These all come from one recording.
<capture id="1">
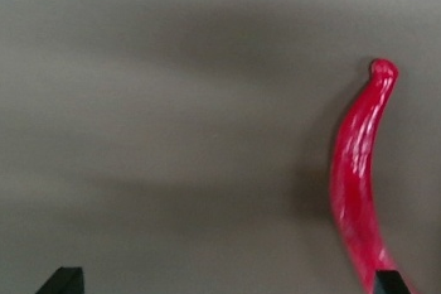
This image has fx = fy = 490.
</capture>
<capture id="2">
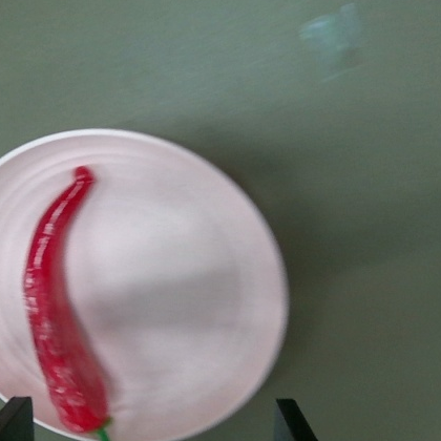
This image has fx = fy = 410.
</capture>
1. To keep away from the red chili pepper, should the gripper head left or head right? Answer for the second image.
right
